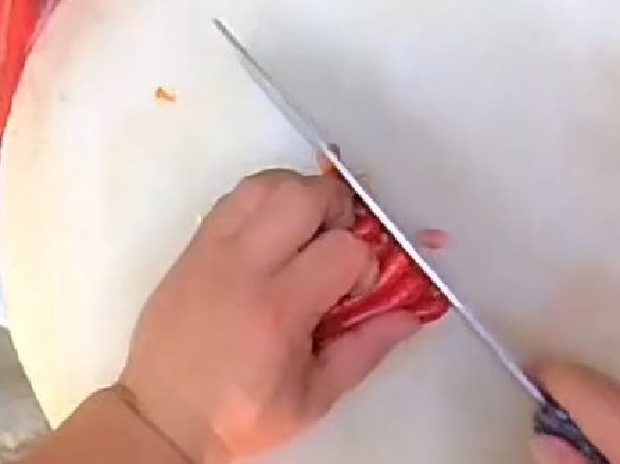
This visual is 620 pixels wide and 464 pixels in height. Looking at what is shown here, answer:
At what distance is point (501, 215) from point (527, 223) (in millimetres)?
13

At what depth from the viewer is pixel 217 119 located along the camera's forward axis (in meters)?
0.462

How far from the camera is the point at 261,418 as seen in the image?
392 millimetres

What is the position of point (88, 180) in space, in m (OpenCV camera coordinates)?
(-0.107, -0.025, 0.455)

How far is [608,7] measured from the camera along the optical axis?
45.9cm

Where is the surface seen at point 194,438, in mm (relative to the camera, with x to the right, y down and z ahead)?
(-48, 86, 392)

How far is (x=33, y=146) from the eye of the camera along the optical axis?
1.489 ft

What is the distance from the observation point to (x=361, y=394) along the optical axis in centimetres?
45.6

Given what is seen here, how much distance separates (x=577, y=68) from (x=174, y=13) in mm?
199

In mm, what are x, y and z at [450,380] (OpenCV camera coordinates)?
(66, 70, 448)

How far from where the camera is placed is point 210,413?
388 mm

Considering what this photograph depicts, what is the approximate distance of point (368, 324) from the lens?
428mm

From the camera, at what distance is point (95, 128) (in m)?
0.457

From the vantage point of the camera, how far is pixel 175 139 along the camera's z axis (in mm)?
461
